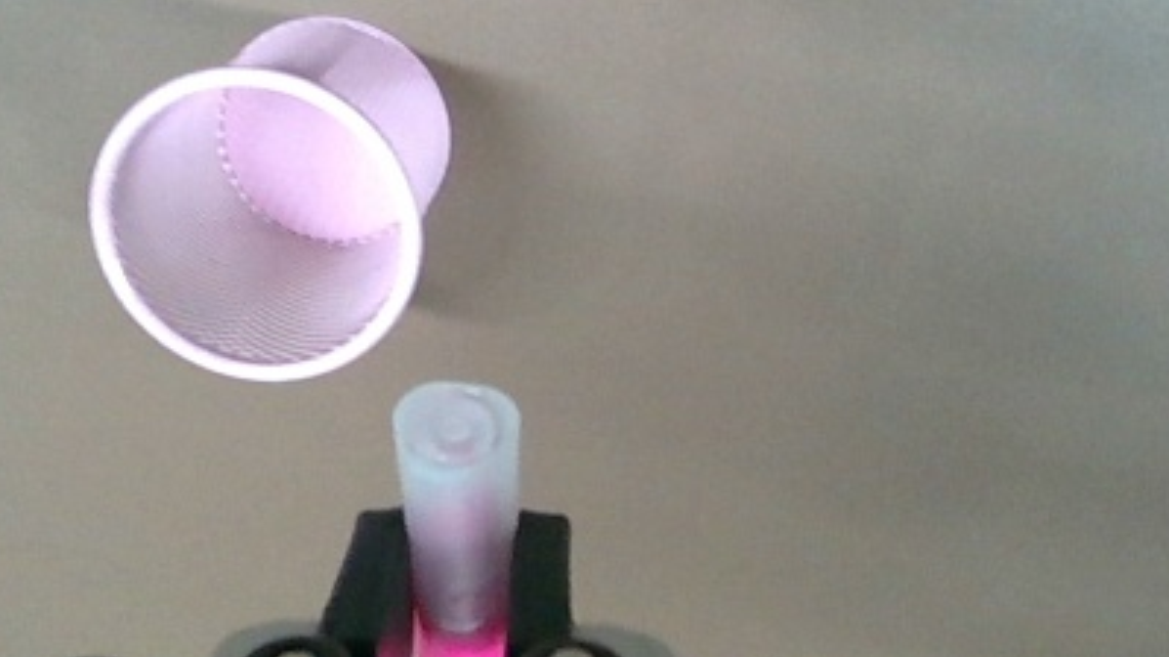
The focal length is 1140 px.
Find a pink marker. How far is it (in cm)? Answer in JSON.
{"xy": [458, 432], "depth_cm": 13.7}
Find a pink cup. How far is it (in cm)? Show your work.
Location: (265, 186)
Edges: (119, 295), (446, 123)
Size in pixels = √((446 - 119)² + (295 - 123)²) = 369 px
True size ≈ 11.7 cm
Depth = focal length · true size / size in pixels = 1140 · 11.7 / 369 = 36.1 cm
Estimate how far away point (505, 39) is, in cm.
38.2
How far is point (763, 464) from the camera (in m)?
0.430
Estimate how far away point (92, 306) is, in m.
0.426
